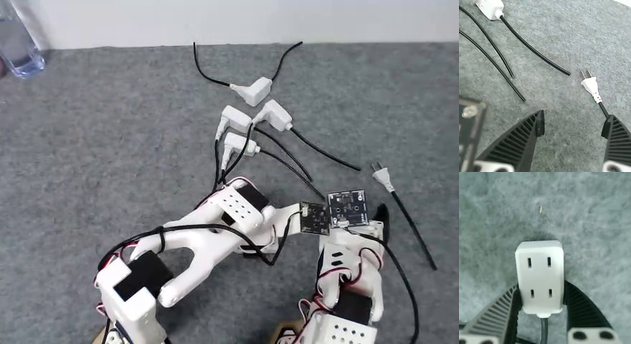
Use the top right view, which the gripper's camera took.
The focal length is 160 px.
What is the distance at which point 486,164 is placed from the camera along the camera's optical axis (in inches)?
2.88

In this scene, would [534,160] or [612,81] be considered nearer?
[534,160]

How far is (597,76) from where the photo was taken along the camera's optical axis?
257 mm

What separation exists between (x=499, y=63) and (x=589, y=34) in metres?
0.185

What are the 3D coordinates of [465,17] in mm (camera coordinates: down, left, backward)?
(-95, 111, -235)

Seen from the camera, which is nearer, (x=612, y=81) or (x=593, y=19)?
(x=612, y=81)

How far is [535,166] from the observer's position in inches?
6.54

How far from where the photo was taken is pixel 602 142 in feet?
0.663

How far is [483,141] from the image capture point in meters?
0.164

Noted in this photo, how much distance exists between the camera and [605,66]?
276mm

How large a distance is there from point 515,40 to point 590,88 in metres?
0.131

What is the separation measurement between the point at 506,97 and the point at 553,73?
77 mm

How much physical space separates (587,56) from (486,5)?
172 mm

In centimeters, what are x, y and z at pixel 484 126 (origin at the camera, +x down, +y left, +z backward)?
(4.2, 6.1, -17.1)

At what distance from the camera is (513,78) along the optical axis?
0.685ft

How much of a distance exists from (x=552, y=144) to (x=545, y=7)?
247 millimetres

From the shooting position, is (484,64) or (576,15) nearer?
(484,64)

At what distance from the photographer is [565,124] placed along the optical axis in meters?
0.198

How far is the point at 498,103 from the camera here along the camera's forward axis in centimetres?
18.7

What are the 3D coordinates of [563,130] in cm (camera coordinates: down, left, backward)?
(5.3, -2.2, -19.4)

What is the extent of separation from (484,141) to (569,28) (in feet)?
0.763

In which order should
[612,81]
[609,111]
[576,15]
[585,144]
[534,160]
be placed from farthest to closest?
[576,15] → [612,81] → [609,111] → [585,144] → [534,160]

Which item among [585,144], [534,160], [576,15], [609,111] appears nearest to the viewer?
[534,160]
